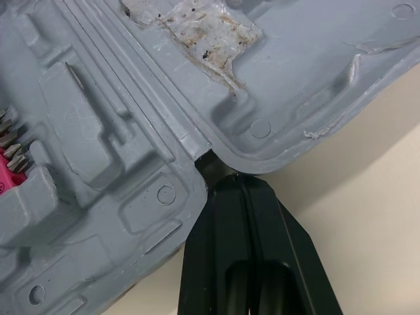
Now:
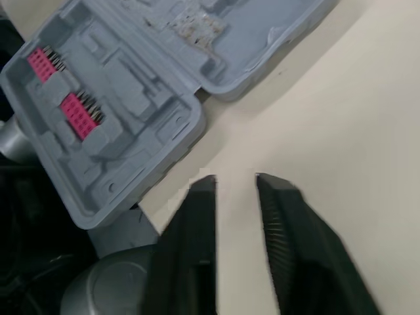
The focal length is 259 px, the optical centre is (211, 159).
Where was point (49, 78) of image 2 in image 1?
out of view
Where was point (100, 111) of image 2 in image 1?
[27, 154]
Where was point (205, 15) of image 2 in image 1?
[224, 11]
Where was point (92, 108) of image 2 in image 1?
[14, 148]
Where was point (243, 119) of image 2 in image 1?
hidden
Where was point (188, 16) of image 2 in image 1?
[194, 9]
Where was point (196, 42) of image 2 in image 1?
[205, 56]
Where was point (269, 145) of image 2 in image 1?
hidden
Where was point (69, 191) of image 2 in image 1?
out of view
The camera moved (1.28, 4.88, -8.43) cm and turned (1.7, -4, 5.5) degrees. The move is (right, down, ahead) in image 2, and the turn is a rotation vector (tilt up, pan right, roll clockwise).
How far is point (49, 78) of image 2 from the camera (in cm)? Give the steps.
In image 1: out of view, so can't triangulate
Estimated depth ≈ 22.6 cm
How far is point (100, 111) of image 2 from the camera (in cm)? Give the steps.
In image 1: (27, 154)
Lens distortion: small
Without the rotation = (27, 154) rotated by (-1.7, 4, -5.5) degrees = (54, 178)
Parallax in y = 178 − 111 = 67 px
Pixels from centre = 178 − 159 = 19 px
Depth = (focal length × move down − pixels from centre × move ahead) ÷ parallax = (259 × 4.88 − 19 × (-8.43)) ÷ 67 = (1263.92 − (-160.17)) ÷ 67 = 1424.09 ÷ 67 = 21.3 cm
